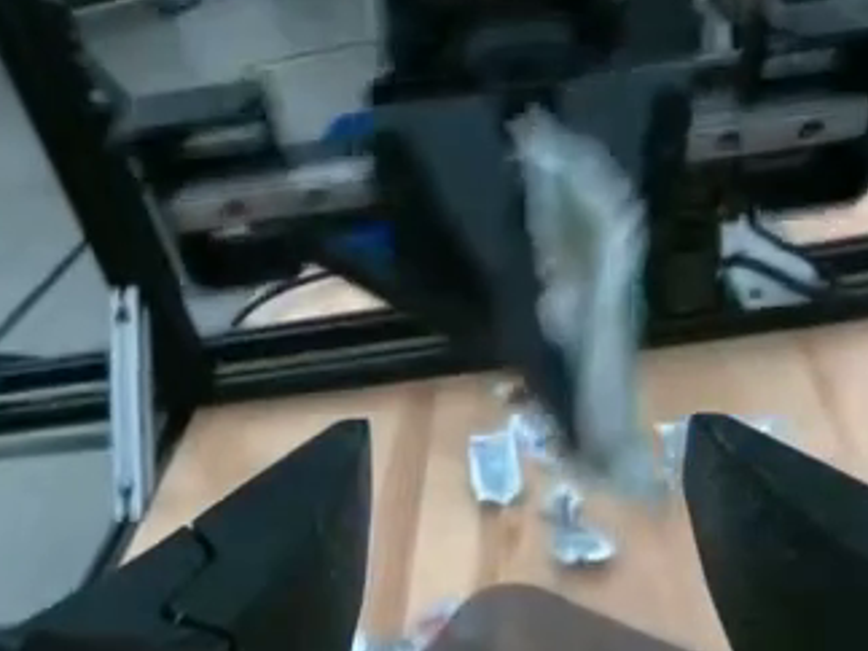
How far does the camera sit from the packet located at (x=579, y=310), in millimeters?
In camera coordinates, the packet located at (x=579, y=310) has a depth of 169 millimeters.

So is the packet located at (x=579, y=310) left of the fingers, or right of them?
With respect to the fingers, the packet located at (x=579, y=310) is located on the right.

